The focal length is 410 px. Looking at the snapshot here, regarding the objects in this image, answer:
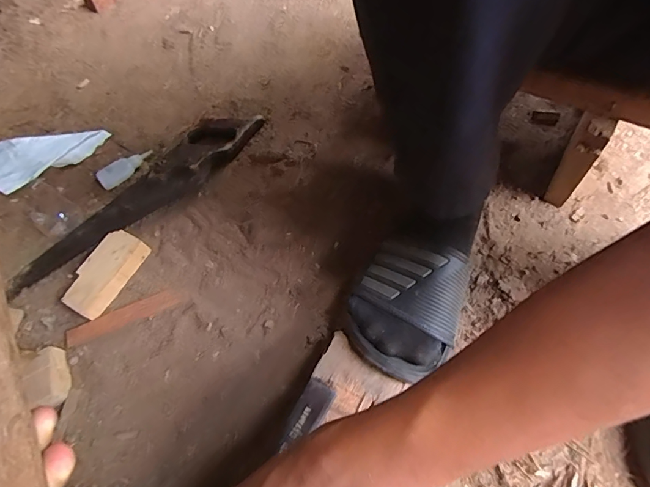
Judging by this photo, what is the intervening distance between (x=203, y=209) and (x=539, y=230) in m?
0.414

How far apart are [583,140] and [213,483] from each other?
1.615 ft

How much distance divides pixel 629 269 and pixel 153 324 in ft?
1.450

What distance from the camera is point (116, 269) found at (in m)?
0.485

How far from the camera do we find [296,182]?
542 mm

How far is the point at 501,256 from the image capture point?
462 mm

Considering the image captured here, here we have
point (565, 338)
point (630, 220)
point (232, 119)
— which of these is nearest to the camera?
point (565, 338)

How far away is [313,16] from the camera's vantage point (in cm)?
75.6

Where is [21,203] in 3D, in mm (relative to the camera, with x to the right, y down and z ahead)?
(-415, -54, 559)

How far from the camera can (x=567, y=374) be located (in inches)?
6.34

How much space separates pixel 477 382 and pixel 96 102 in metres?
0.724

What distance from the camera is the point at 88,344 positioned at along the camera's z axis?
0.457m

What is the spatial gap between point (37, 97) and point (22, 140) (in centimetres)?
10.6

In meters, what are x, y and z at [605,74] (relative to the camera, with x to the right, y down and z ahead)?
(0.261, -0.157, 0.385)

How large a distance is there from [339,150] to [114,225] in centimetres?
31.0

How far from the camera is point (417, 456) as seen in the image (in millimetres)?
184

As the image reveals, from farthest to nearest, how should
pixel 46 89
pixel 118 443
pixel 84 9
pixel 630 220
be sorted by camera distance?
pixel 84 9 > pixel 46 89 > pixel 630 220 > pixel 118 443

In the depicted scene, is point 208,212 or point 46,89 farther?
point 46,89

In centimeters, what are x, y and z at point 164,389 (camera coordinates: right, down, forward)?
(-16.8, 15.3, 42.9)

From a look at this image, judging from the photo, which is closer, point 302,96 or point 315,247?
point 315,247

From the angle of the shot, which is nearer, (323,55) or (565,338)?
(565,338)

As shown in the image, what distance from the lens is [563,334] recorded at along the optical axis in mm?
167

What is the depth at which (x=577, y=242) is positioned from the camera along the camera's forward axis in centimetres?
46.6
